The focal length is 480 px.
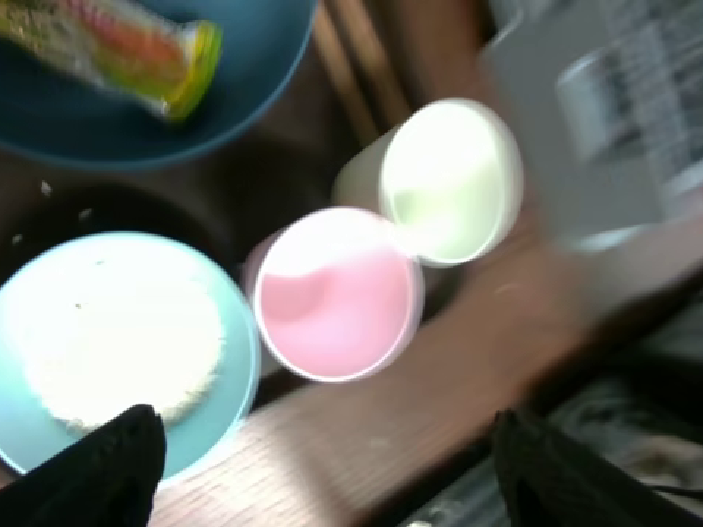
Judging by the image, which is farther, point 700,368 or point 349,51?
point 700,368

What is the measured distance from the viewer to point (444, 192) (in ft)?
0.76

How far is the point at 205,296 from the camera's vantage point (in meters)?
0.24

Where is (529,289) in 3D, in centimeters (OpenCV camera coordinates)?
(13.3, 1.9, 36.5)

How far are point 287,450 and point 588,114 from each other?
0.28 meters

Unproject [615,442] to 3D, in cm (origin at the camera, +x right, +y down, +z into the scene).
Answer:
(20.2, 13.7, 37.2)

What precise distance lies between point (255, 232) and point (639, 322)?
0.34 meters

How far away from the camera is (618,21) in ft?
0.86

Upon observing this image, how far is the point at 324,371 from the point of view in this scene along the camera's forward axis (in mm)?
207

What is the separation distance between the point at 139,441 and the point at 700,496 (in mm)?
364

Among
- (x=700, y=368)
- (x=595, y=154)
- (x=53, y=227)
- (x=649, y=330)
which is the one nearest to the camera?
(x=53, y=227)

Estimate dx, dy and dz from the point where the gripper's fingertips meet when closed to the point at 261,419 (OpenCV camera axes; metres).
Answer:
(-0.048, 0.060, 0.187)

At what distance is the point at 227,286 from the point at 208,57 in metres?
0.12

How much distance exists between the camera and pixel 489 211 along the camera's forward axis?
0.24m

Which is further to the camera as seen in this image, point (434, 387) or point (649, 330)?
point (649, 330)

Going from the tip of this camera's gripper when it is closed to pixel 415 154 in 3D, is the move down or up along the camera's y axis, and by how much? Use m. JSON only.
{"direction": "up", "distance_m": 0.084}

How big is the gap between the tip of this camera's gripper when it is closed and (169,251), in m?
0.15

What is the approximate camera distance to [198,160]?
259 millimetres

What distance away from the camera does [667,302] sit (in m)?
0.43

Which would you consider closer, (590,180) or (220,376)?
(220,376)

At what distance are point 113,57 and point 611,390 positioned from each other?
0.40 m

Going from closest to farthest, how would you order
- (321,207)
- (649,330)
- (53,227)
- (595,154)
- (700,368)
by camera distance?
(53,227), (321,207), (595,154), (700,368), (649,330)

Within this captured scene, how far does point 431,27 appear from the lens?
0.32 m

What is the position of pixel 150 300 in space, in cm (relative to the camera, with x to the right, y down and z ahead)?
(-10.4, 1.9, 24.1)

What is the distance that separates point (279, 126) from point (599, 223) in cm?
22.6

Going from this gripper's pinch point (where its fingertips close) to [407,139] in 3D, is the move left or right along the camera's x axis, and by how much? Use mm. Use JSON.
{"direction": "right", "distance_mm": 31}

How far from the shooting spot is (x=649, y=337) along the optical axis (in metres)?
0.41
